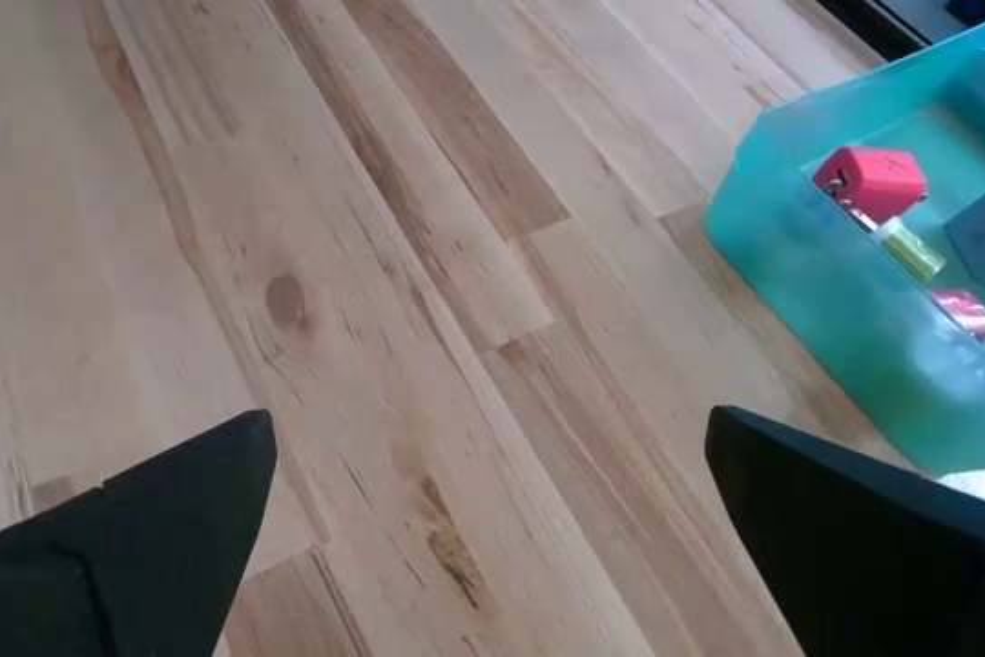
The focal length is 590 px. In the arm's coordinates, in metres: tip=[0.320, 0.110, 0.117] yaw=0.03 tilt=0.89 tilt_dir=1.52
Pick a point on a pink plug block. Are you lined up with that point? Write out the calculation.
Pink plug block: pixel (870, 179)
Where the gripper would land if it went straight down: (442, 550)
Gap right in the picture ~ 0.225 m
Gap up in the picture ~ 0.187 m
Picture right, in the arm's axes = (cos(yaw), sin(yaw)) = (cos(0.03), sin(0.03)) = (1.000, 0.030)
Picture up, in the arm's axes = (-sin(yaw), cos(yaw)) = (-0.030, 1.000)
Move = gap right * picture right + gap up * picture up = 0.225 * (1.000, 0.030) + 0.187 * (-0.030, 1.000) = (0.219, 0.194) m
Target = tip + move = (0.320, 0.110) + (0.219, 0.194) = (0.539, 0.304) m
Distance to move = sqrt(0.219**2 + 0.194**2) = 0.293 m
Lined up (within 0.02 m)? 0.293 >= 0.02, so no
